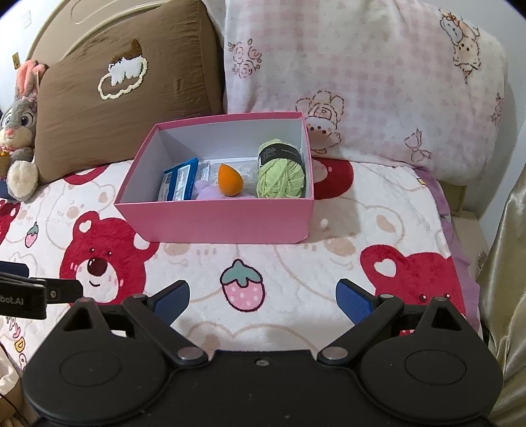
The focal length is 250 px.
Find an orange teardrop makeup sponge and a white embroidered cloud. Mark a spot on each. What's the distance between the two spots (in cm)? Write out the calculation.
Orange teardrop makeup sponge: pixel (230, 180), depth ≈ 38.5 cm
White embroidered cloud: pixel (125, 69), depth ≈ 37.8 cm
Offset across the image ≈ 35.4 cm
Depth offset = 38.5 − 37.8 = 0.7 cm
Straight-line distance = √(offset across the image² + depth offset²) = √(35.4² + 0.7²) = 35.4 cm
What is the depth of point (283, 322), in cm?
31.4
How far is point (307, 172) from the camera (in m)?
0.360
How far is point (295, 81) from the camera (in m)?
0.391
